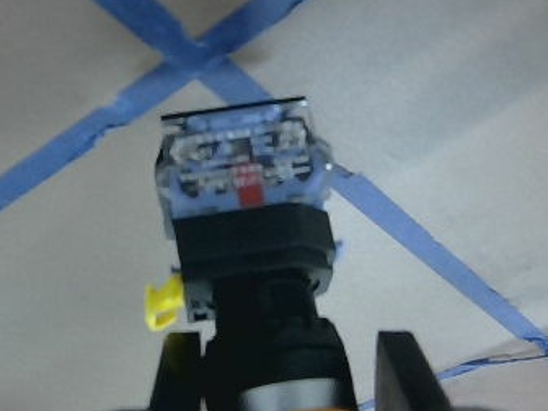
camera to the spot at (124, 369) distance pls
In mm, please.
The camera sees the spot at (124, 369) at a depth of 280 mm.

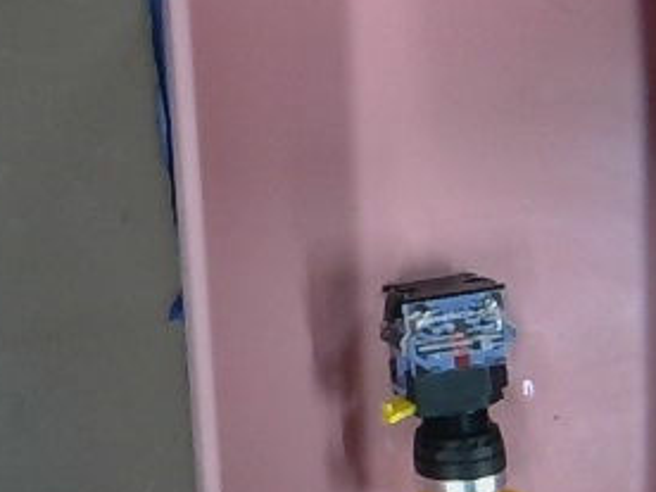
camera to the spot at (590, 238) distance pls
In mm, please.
The camera sees the spot at (590, 238) at a depth of 394 mm.

